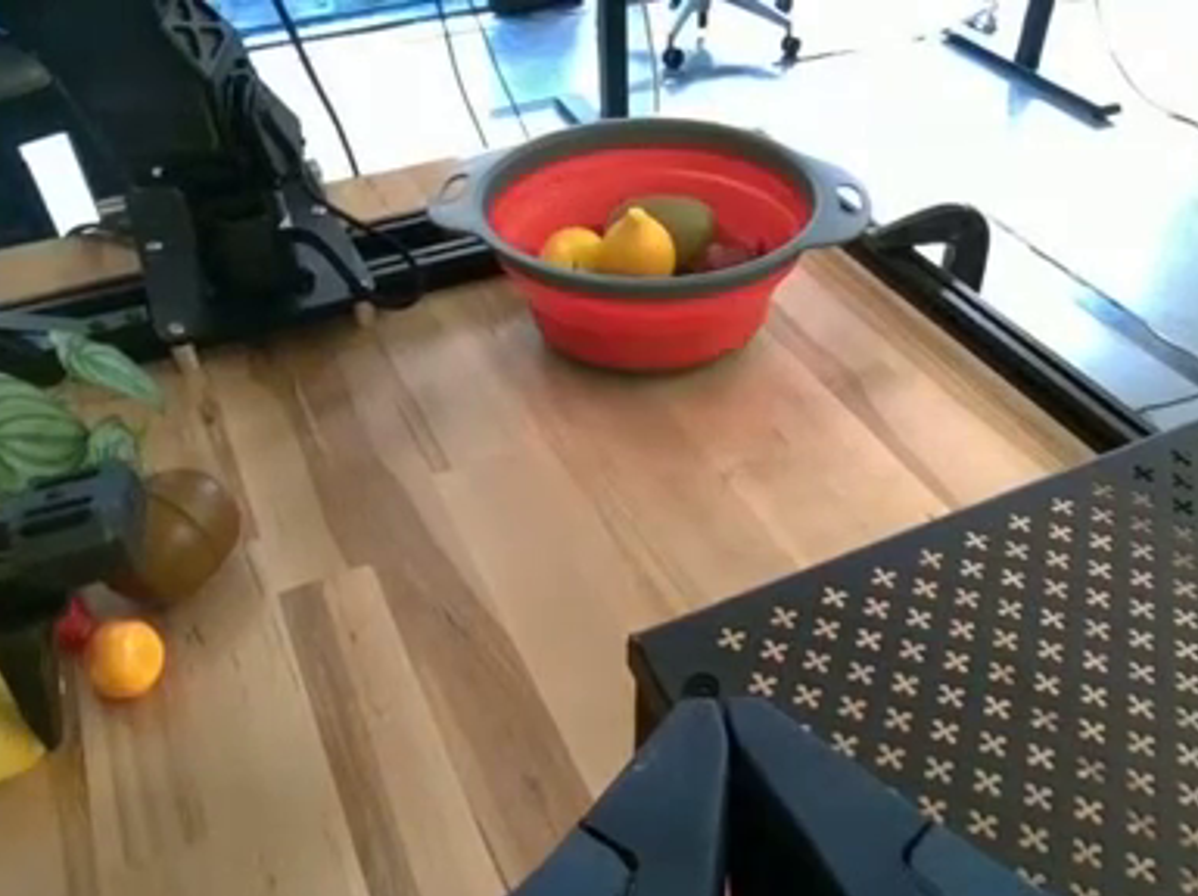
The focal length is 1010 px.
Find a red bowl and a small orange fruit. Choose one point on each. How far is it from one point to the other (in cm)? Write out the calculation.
Red bowl: pixel (630, 325), depth ≈ 53.3 cm
Small orange fruit: pixel (126, 651), depth ≈ 41.3 cm
Offset in the image plane ≈ 26.2 cm
Depth offset = 53.3 − 41.3 = 12.0 cm
Distance = √(offset in the image plane² + depth offset²) = √(26.2² + 12.0²) = 28.8 cm
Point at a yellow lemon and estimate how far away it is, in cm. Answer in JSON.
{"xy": [636, 250], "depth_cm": 57.0}
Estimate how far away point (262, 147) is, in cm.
55.6
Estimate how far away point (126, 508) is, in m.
0.341
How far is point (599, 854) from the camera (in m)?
0.070
